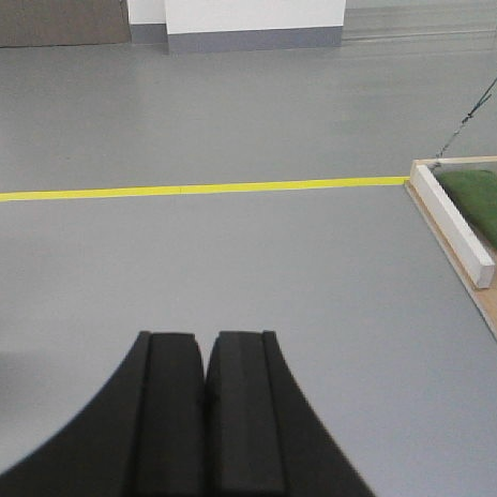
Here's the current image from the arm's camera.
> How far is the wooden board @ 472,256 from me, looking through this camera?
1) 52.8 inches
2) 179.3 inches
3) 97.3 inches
1
